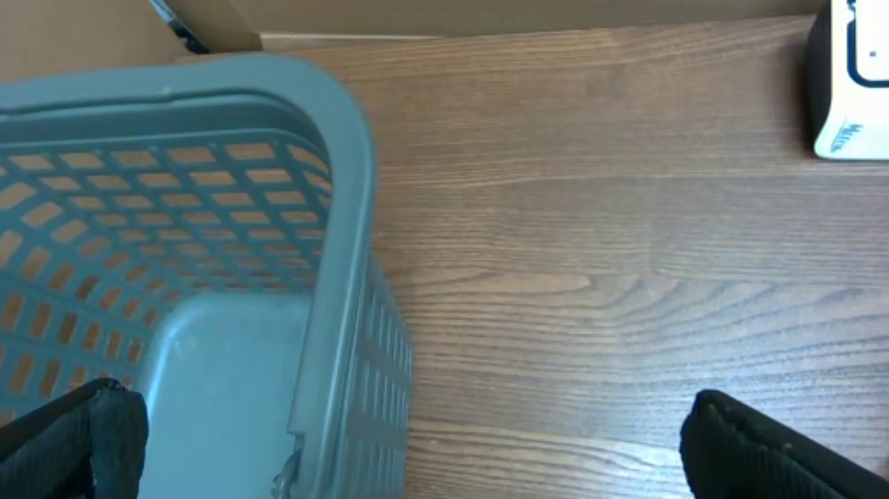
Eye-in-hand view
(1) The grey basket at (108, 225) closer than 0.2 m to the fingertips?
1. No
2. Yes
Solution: 1
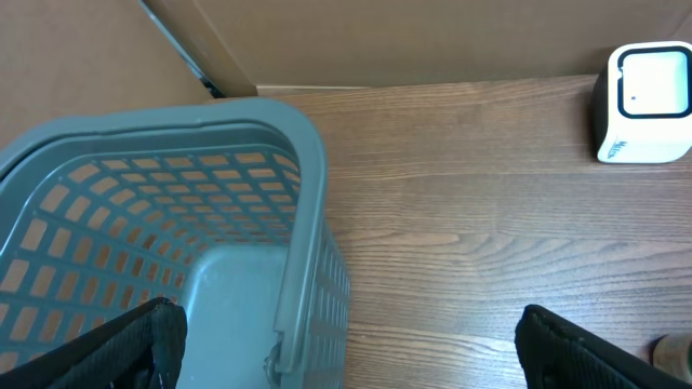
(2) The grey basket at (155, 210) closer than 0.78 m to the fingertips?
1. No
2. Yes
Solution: 2
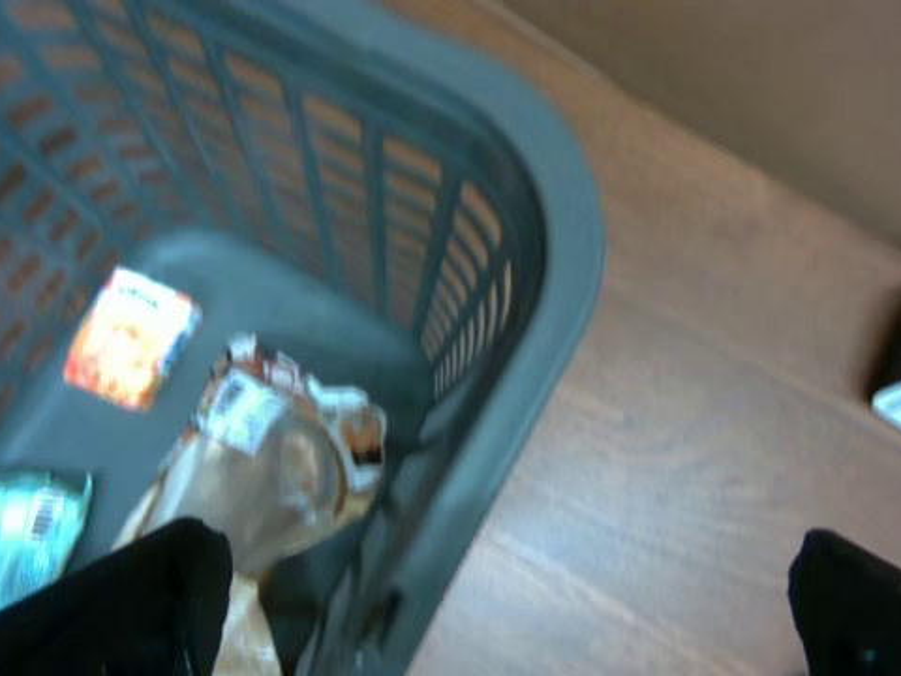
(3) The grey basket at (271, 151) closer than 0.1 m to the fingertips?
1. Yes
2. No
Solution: 2
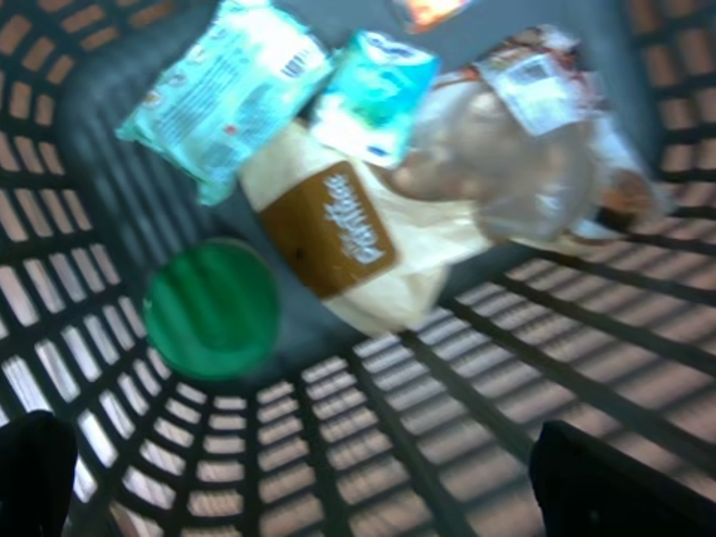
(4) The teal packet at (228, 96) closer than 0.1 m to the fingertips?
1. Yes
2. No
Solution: 2
